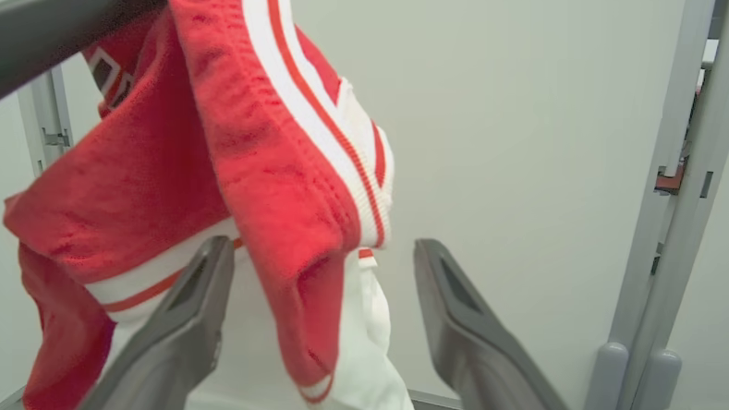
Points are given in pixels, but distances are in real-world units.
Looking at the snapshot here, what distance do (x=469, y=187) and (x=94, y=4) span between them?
0.604 m

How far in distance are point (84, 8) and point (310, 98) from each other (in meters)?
0.071

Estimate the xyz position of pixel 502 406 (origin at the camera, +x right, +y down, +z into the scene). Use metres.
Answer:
(0.021, 0.031, 0.071)

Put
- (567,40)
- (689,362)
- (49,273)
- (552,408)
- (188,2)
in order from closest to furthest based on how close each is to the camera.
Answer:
(552,408) → (188,2) → (49,273) → (567,40) → (689,362)

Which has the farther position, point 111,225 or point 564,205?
point 564,205

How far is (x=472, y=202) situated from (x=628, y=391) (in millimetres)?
360

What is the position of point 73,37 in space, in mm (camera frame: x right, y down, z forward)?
(-82, -48, 119)

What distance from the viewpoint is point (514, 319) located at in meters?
0.714

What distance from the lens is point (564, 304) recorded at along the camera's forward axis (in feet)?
2.281

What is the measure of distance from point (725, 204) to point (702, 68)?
173 millimetres

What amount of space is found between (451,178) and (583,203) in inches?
6.95

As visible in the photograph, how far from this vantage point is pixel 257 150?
4.02 inches

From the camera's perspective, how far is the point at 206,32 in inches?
4.21

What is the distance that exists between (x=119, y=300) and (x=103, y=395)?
77 millimetres

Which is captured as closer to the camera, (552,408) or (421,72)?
(552,408)

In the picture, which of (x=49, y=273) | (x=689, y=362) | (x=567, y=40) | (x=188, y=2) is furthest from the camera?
(x=689, y=362)

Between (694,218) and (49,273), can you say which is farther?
(694,218)

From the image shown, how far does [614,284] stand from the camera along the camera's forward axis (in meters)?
0.673

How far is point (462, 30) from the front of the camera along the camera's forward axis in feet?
2.046

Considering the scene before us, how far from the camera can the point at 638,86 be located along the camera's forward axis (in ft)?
1.974

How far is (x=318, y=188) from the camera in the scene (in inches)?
4.01

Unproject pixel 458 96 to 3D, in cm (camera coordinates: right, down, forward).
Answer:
(12.8, -14.9, 64.8)

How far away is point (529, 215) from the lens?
0.672 metres
